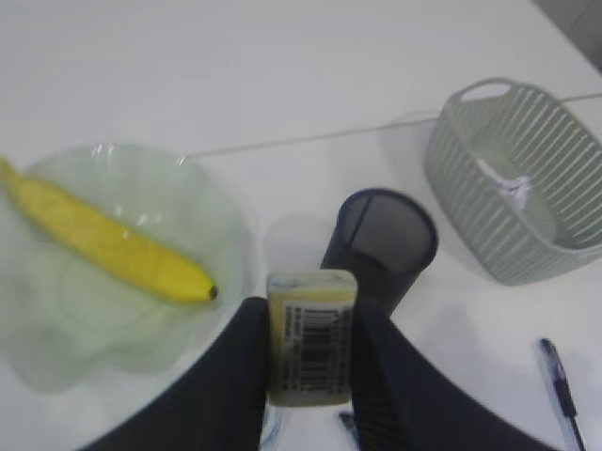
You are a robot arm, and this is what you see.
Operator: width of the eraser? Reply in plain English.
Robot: Width-wise, the eraser comes in at 1.9 centimetres.
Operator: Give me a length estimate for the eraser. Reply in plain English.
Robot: The length of the eraser is about 3.4 centimetres.
